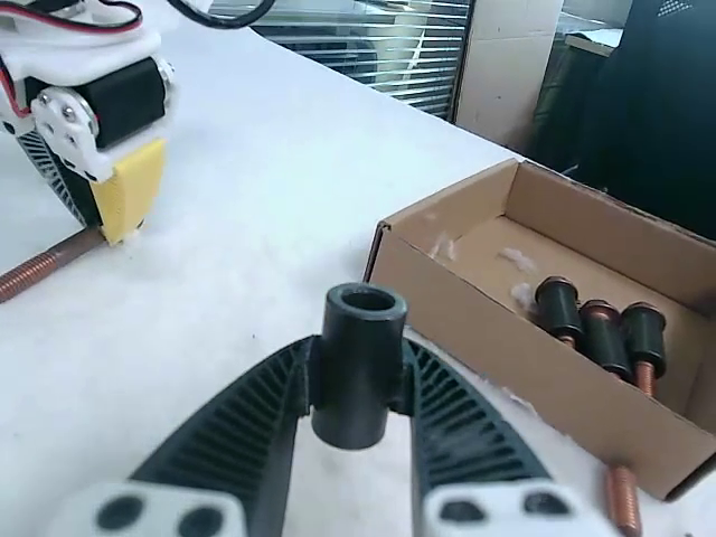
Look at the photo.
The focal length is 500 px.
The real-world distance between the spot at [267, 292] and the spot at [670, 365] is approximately 20.7 centimetres.
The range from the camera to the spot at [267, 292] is 24.8 centimetres.
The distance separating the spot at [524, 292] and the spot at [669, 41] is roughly 43.2 centimetres.
